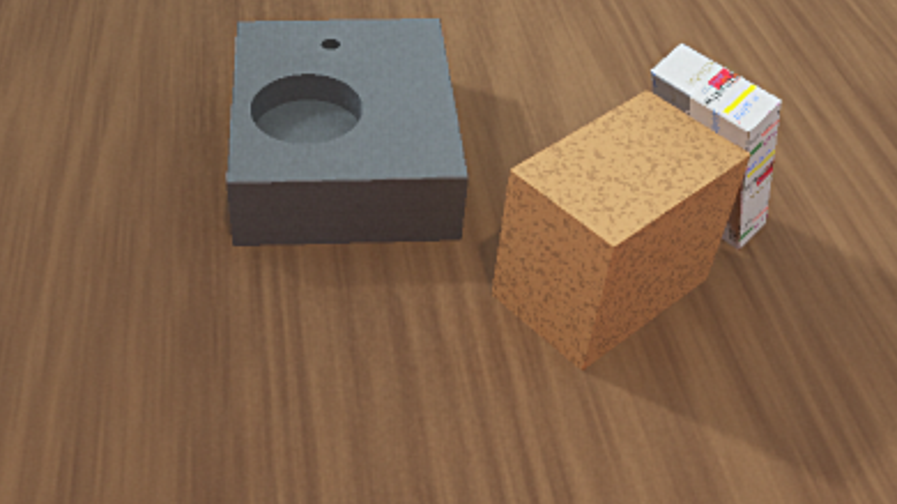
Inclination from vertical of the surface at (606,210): 90°
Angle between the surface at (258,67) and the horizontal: 0°
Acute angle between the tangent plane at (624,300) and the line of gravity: 0°
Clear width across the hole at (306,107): 1.7in
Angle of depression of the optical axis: 46°
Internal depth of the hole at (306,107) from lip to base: 0.5in
